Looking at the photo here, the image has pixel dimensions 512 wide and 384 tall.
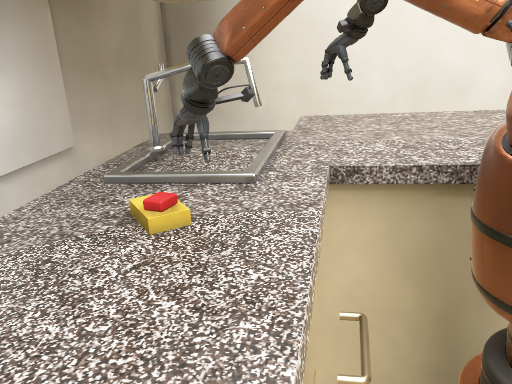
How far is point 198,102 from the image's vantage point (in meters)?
0.85

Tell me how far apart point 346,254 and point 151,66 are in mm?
1510

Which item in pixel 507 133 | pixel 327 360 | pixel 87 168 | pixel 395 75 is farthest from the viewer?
pixel 395 75

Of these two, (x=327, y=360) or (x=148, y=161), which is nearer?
(x=148, y=161)

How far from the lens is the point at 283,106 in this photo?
8.427 ft

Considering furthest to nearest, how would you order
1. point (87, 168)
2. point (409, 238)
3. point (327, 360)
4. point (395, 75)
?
point (395, 75)
point (87, 168)
point (327, 360)
point (409, 238)

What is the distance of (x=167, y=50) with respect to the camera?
8.498 feet

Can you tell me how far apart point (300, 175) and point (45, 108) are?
89.4 centimetres

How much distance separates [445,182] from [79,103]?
132.7 centimetres

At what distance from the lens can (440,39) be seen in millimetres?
2316

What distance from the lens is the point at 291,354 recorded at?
55.4 cm

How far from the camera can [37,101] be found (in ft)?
4.92

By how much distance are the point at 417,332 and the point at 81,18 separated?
1.66 m

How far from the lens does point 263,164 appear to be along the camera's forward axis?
1.31 metres

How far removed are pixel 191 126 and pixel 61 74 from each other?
904 mm

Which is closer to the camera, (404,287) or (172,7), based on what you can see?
(404,287)

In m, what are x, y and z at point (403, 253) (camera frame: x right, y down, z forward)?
(0.458, 0.191, 1.443)

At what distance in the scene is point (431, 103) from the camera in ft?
7.94

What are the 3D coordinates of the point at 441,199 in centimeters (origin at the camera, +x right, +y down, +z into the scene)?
(54.6, 2.2, 136.7)

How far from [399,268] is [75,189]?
3.265 feet

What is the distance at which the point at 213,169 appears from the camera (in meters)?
1.38

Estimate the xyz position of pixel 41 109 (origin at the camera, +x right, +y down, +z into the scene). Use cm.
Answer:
(-70.1, -27.0, 151.9)

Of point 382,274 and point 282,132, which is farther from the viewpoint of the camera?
point 282,132
